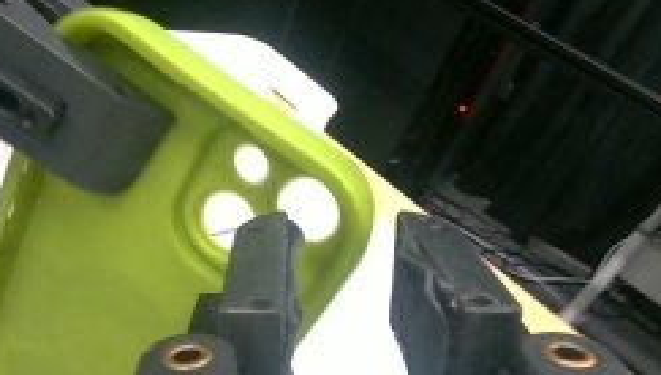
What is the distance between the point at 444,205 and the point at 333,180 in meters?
2.035

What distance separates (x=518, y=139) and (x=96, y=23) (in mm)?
2036

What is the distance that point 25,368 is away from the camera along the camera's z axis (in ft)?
0.472

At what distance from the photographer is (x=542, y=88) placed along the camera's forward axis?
1938 millimetres

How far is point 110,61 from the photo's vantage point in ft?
0.367

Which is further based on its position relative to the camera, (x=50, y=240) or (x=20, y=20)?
(x=50, y=240)

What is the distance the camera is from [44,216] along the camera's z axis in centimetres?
12.8

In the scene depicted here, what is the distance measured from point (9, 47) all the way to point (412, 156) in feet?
5.241

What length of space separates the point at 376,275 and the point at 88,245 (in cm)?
30.5

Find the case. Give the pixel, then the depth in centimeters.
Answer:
(107,308), 12.5 centimeters

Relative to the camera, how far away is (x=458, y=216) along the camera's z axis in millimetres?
2076

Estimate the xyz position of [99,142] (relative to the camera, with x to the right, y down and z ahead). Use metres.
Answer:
(-0.039, -0.008, 0.098)

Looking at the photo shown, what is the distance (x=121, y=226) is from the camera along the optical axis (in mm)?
122

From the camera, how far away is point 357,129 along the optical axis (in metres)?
1.698

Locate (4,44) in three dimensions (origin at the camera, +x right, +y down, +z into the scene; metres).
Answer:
(-0.058, -0.025, 0.103)

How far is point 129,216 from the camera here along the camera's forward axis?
12.1 cm

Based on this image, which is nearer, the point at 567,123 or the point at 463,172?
the point at 567,123

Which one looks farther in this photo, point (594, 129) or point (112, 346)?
point (594, 129)
